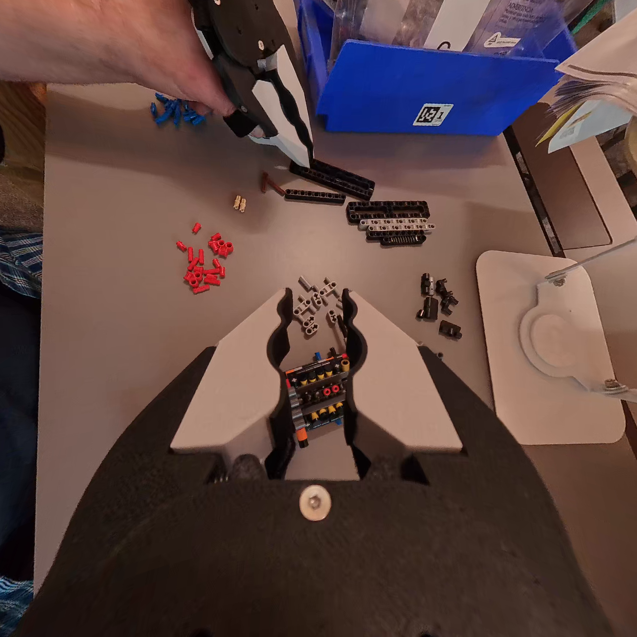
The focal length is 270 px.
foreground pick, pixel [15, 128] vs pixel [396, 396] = pixel [396, 396]
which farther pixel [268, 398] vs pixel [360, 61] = pixel [360, 61]
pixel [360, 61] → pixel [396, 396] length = 32.9 centimetres
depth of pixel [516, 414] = 29.0 centimetres
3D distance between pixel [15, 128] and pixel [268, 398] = 76.1 centimetres
